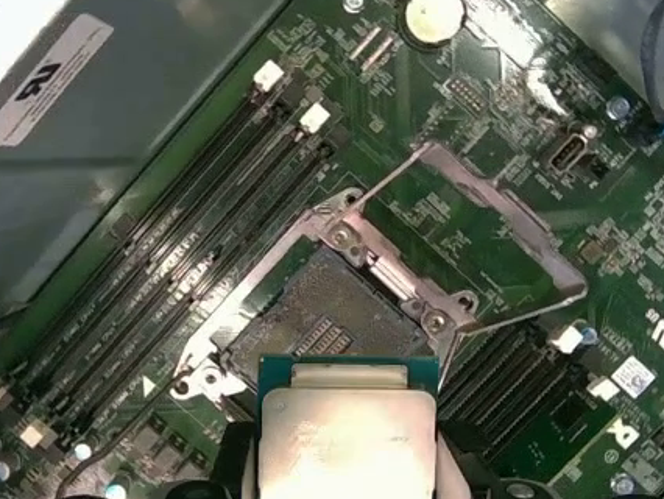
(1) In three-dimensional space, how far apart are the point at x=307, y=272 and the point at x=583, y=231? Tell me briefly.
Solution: Straight-line distance, the point at x=307, y=272 to the point at x=583, y=231: 10 cm.
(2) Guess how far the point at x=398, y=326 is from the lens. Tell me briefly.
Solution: The distance between the lens and the point at x=398, y=326 is 23 cm.
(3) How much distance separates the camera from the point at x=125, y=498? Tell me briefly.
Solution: The point at x=125, y=498 sits 23 cm from the camera.
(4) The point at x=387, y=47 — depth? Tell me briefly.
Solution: The depth of the point at x=387, y=47 is 22 cm.
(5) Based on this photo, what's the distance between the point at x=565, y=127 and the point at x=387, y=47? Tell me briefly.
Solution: The point at x=565, y=127 and the point at x=387, y=47 sit about 7 cm from each other.
